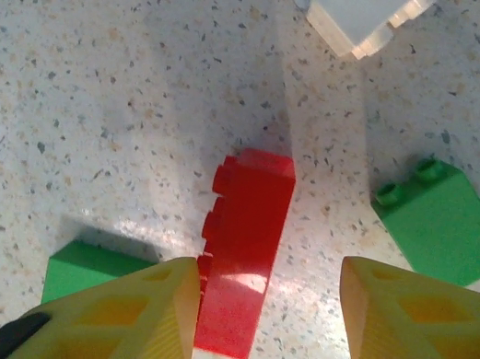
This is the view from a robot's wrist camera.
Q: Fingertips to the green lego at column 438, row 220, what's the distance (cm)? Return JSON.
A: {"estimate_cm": 6.5}
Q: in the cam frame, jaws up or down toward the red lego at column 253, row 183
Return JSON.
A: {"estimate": "up"}
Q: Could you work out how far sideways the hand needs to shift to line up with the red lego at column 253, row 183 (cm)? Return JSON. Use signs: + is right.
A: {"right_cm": -0.4}
